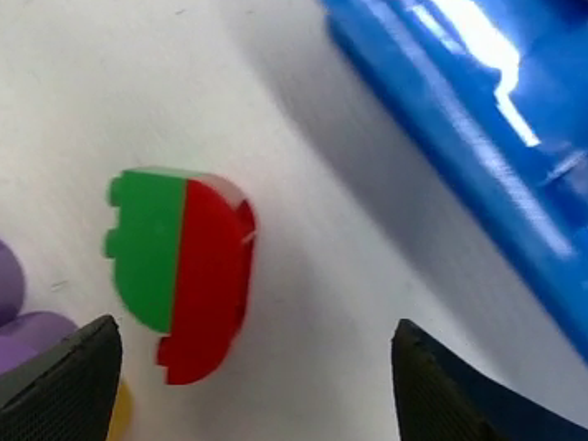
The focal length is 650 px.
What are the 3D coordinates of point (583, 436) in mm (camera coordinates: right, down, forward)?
(38, 28, 84)

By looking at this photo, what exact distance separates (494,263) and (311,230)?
62mm

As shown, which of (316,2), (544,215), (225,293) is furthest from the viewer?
(316,2)

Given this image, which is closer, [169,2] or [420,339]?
[420,339]

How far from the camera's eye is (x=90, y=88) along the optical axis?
0.22 meters

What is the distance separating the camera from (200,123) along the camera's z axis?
217 mm

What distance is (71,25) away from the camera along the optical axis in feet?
0.71

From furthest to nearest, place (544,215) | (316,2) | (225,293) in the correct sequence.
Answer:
(316,2), (225,293), (544,215)

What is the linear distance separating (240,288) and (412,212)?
6.3 cm

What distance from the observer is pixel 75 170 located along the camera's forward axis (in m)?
0.22

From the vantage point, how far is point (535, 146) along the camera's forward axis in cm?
20.5

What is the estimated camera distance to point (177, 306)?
0.629 ft

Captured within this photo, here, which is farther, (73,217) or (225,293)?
(73,217)

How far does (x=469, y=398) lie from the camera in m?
0.10

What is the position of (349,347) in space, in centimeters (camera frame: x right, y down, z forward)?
(1.9, 4.4, 22.1)

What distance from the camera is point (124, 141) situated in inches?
8.65

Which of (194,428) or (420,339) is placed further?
(194,428)

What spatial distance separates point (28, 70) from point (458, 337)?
0.17 m

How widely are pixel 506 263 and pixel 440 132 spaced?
0.329 ft

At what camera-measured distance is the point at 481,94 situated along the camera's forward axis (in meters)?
0.20

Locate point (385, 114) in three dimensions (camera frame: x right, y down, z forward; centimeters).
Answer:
(3.0, -3.4, 21.3)

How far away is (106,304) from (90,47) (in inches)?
3.46

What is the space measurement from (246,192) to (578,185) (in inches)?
4.14
